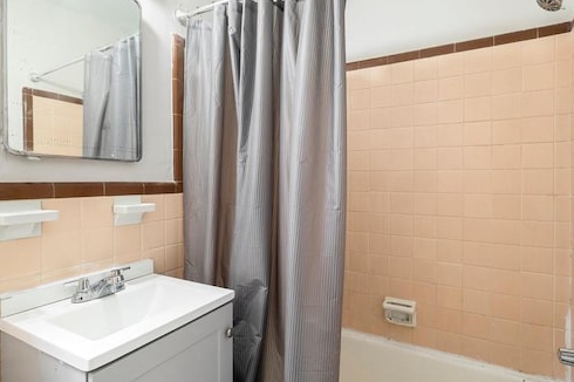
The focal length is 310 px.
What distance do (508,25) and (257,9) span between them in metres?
1.21

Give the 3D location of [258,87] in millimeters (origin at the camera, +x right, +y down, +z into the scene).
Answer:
(-106, -391, 1165)

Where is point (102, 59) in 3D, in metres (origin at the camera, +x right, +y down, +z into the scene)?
(-0.66, -0.48, 1.14)

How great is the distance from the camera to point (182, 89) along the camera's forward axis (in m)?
1.44

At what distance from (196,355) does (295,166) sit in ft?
2.15

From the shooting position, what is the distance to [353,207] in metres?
1.85

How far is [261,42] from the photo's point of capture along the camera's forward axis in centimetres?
116

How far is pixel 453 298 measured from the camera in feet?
5.14

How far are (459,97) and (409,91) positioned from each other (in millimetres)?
254

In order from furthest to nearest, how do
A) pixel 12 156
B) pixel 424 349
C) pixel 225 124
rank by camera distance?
pixel 424 349, pixel 225 124, pixel 12 156

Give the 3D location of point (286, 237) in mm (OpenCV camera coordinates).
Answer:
(0, 172, 1150)

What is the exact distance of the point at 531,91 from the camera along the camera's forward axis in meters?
1.39

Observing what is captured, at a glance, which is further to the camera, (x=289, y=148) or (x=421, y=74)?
(x=421, y=74)

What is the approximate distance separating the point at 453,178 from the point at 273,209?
98 centimetres

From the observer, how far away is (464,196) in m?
1.53

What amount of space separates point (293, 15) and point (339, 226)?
79cm

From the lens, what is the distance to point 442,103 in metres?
1.57

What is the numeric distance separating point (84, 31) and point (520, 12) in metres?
1.86

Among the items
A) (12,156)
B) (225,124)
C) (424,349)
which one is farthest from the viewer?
(424,349)

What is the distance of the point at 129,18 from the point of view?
47.9 inches

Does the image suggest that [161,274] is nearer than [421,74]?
Yes

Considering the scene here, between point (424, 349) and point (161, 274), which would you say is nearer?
point (161, 274)

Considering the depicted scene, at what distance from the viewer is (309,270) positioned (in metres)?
1.07
